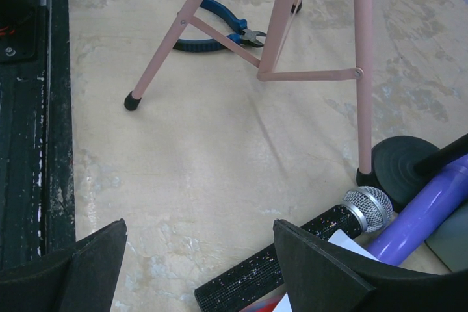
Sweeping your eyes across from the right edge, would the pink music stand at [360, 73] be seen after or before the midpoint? before
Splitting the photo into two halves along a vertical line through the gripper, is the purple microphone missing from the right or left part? left
